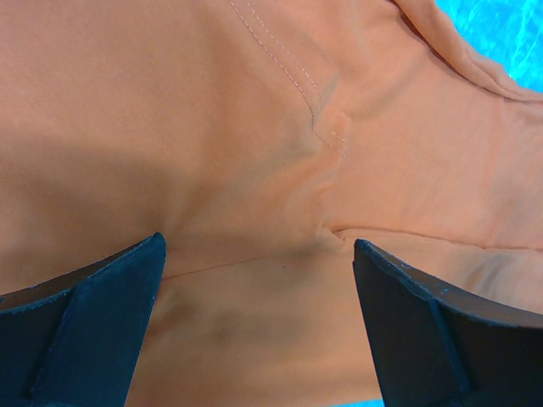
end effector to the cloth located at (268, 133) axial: 0.057 meters
